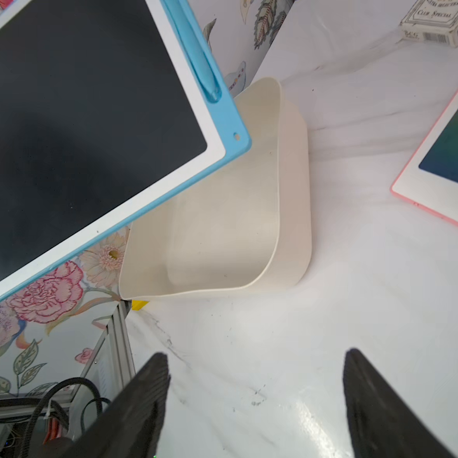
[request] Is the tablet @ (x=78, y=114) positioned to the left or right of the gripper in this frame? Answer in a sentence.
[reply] The side of the gripper that the tablet @ (x=78, y=114) is on is the left.
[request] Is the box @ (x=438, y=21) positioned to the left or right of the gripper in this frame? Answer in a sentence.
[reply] The side of the gripper that the box @ (x=438, y=21) is on is the right.
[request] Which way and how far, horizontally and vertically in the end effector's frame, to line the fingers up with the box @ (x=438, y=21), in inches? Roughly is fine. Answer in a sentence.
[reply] To center the box @ (x=438, y=21) on the tool axis, the gripper moves 7 inches right and 6 inches up.
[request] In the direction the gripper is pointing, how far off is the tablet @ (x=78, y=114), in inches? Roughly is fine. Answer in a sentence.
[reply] Only counting the approach direction, the tablet @ (x=78, y=114) is forward of the fingertip plane by 5 inches.
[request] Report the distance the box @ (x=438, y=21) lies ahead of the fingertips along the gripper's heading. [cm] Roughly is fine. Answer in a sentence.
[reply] The remaining forward travel before the fingers are even with the box @ (x=438, y=21) is 25 centimetres.
